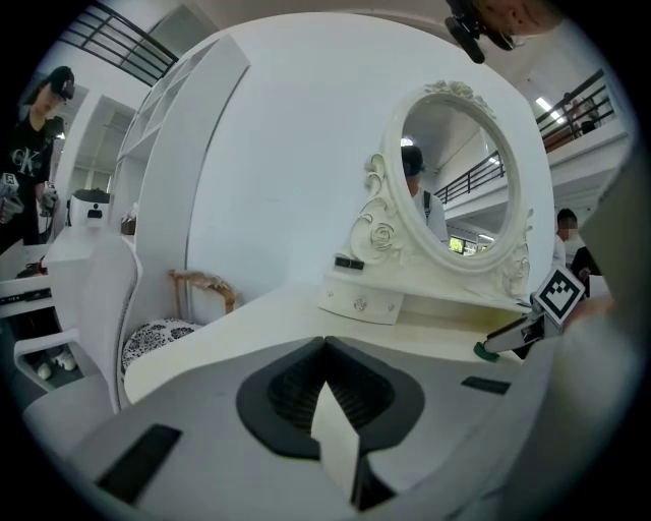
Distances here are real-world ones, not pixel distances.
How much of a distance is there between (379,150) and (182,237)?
836 mm

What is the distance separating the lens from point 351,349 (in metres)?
0.084

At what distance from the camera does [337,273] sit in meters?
0.295

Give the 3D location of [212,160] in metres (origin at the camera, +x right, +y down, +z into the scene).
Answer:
(-0.497, -0.435, 0.527)

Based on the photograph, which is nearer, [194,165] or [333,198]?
[333,198]

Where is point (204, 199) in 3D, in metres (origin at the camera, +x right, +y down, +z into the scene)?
(-0.512, -0.249, 0.543)

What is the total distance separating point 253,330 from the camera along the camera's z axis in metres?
0.207

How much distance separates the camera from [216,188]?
52.8 centimetres

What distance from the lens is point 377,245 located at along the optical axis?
14.98 inches

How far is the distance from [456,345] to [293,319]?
12.85 inches

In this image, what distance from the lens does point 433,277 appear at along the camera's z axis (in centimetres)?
36.6

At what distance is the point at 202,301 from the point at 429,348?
2.530ft

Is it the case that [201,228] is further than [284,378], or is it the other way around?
[201,228]

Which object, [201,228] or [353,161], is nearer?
[353,161]

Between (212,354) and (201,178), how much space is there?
75.1 centimetres

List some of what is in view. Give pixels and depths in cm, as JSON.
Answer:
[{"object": "vanity drawer", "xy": [361, 302], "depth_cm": 28.8}]

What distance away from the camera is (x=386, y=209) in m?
0.376

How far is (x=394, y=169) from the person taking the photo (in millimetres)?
354
